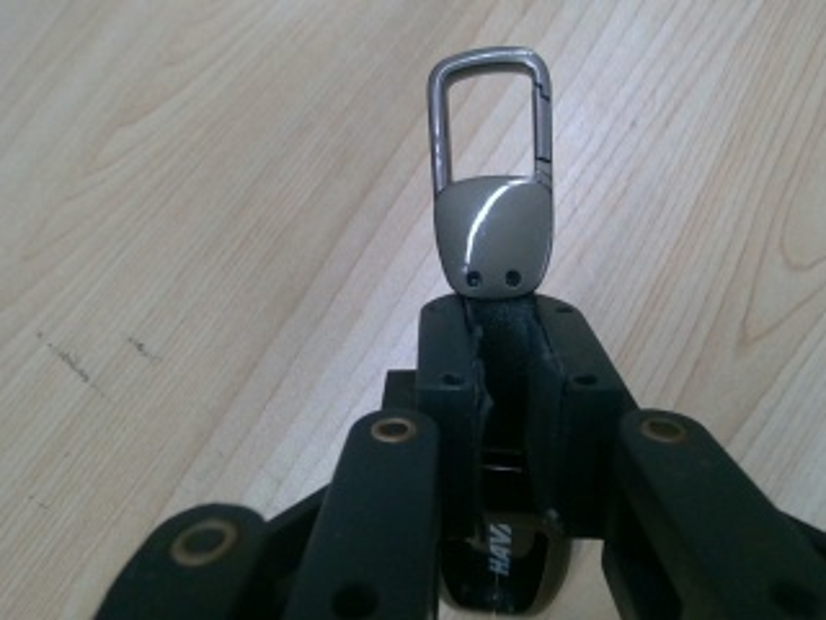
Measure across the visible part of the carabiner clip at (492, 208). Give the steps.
Real span ~ 4.9 cm
Edges: (489, 47), (494, 298)
Span in pixels = sqrt((494 - 489)**2 + (298 - 47)**2) = 251 px
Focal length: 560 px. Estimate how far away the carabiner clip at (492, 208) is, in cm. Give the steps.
Distance from the camera = focal length * real span / span in pixels = 560 * 4.9 / 251 = 10.9 cm
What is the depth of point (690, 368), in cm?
17.3
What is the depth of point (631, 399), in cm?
8.1
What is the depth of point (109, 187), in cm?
21.4
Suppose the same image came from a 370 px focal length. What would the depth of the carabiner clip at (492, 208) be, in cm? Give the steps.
Distance from the camera = focal length * real span / span in pixels = 370 * 4.9 / 251 = 7.2 cm
